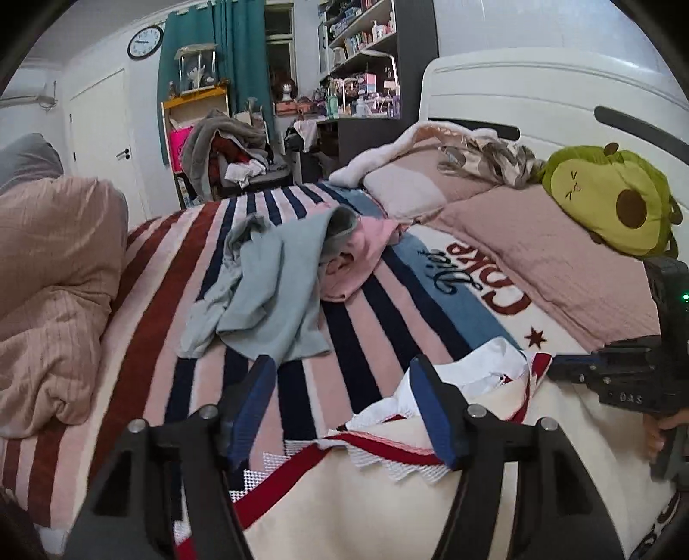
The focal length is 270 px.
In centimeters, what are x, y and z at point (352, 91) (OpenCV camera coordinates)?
(6.8, -150.2, 157.7)

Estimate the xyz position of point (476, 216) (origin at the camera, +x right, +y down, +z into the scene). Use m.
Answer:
(0.286, -0.159, 0.500)

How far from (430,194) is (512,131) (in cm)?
47.4

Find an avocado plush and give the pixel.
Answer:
(611, 198)

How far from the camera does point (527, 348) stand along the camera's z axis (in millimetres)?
275

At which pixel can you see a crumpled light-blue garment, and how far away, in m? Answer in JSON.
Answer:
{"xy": [271, 284], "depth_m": 0.330}

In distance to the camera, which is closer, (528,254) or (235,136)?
(528,254)

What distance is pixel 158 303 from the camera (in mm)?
393

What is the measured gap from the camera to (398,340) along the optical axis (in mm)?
316

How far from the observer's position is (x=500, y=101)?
63.5 centimetres

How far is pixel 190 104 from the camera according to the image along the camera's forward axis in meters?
1.691

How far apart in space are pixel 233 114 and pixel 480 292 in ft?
8.507

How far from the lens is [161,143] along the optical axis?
1.850 metres

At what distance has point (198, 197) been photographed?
1.508 meters

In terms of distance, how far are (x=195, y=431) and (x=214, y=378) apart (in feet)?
0.797

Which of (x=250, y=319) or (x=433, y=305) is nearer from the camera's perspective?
(x=250, y=319)

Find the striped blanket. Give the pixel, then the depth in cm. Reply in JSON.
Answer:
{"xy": [379, 336], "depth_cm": 32.3}

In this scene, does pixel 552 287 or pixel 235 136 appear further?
pixel 235 136

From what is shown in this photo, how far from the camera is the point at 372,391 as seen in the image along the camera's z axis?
25.8 cm

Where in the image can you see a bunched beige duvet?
[51,280]

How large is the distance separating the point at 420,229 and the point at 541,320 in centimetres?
34.1
